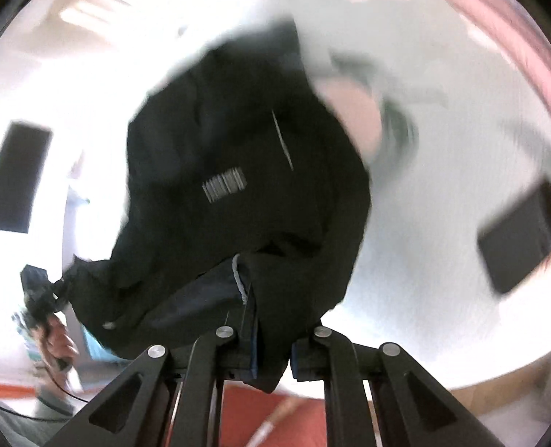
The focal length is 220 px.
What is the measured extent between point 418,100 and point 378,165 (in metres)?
0.10

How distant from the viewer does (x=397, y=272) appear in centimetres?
18.7

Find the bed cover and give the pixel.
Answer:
(438, 178)

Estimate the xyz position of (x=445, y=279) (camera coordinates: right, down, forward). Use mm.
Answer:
(161, 52, 160)

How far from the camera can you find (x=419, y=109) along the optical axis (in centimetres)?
18.7

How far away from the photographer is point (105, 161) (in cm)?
68.5

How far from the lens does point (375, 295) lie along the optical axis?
0.19m

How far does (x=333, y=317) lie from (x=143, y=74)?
1.10m

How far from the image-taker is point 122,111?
70.3 centimetres

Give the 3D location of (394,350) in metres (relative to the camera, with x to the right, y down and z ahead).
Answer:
(0.043, 0.045, 0.062)

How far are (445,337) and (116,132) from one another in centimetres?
108.5

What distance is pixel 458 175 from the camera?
163 millimetres

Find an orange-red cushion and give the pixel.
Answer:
[292,425]

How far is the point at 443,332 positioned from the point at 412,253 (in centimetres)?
8.8

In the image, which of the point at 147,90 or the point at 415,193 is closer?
the point at 415,193

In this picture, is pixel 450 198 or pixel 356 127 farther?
pixel 356 127

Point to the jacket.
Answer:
(238, 193)

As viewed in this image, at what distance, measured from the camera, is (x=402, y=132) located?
19.7 centimetres

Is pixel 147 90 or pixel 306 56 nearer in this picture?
pixel 306 56

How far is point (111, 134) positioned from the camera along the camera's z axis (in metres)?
0.71
